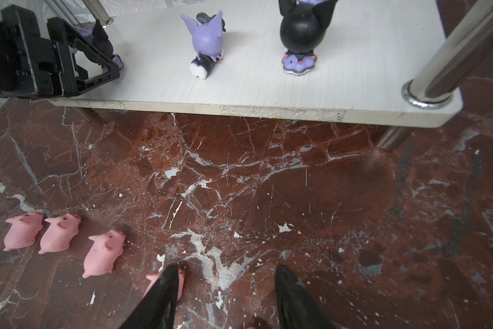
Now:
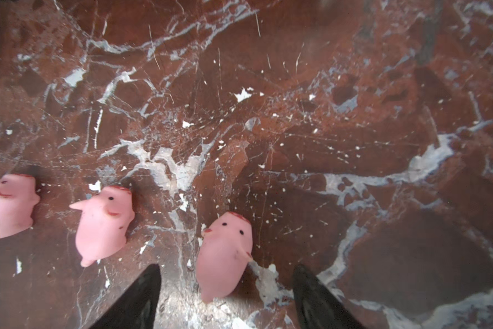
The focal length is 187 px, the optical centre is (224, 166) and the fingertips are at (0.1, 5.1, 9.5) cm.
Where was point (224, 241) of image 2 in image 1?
out of view
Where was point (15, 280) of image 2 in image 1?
[87, 309]
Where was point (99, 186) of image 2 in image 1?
[163, 259]
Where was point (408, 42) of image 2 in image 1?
[435, 233]
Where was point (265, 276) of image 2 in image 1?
out of view
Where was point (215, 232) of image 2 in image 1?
out of view
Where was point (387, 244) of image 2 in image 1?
out of view
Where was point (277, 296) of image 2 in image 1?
out of view
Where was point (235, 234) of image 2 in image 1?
out of view
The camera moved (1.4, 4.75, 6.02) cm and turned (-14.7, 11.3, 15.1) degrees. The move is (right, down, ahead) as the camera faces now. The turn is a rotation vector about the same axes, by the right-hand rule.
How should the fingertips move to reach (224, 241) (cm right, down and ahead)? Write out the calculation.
In image 1: out of view, so can't triangulate
Depth ~ 11.0 cm
Right of the camera ~ 0.0 cm
Down from the camera ~ 4.1 cm
Offset = (right, down, depth) - fingertips = (0.0, 4.1, 11.0) - (0.1, 5.1, 9.5) = (-0.1, -1.0, 1.5) cm
Would the fingertips close on that exact spot? no
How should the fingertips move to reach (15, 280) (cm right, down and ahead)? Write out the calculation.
In image 1: (87, 309)
Lens distortion: small, but non-square pixels can throw off triangulation
Depth ~ 15.2 cm
Right of the camera ~ -17.1 cm
Down from the camera ~ 8.7 cm
Offset = (right, down, depth) - fingertips = (-17.1, 8.7, 15.2) - (0.1, 5.1, 9.5) = (-17.2, 3.6, 5.7) cm
Would the fingertips close on that exact spot? no
